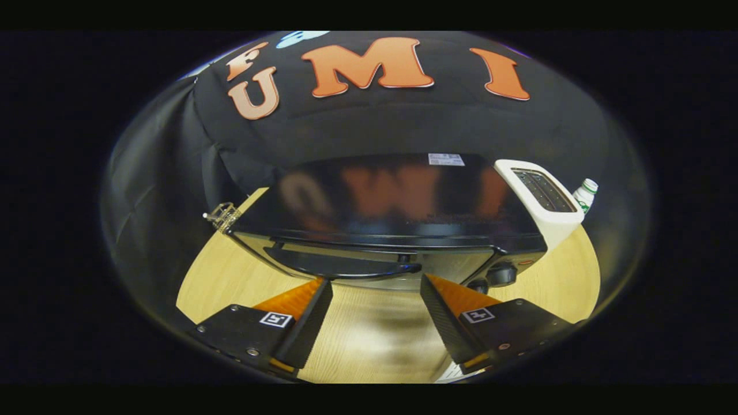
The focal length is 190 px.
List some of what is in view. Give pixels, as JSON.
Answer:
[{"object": "toaster oven", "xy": [380, 230]}, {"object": "door handle", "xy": [346, 268]}]

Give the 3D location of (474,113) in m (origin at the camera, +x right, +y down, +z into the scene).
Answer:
(0.287, -0.333, 0.410)

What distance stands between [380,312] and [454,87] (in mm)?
631

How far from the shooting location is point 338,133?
0.573m

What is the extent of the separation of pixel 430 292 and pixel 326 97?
0.619m

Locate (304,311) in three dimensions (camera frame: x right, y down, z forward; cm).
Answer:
(-4.1, 6.5, 9.1)

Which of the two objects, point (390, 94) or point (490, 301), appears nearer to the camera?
point (490, 301)

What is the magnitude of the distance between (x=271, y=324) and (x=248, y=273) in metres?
0.483

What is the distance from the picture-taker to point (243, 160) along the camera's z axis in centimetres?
76.1

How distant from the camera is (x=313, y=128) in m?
0.568

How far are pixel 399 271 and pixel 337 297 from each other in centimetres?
25.3

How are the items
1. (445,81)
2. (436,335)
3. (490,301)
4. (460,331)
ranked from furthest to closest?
(445,81), (436,335), (490,301), (460,331)

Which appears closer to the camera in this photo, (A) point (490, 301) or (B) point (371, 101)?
(A) point (490, 301)

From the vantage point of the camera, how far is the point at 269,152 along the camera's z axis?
0.695 meters

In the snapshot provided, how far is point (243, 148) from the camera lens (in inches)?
27.36

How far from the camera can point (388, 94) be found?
1.399ft

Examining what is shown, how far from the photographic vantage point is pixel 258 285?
383 mm

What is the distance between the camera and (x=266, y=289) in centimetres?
37.3
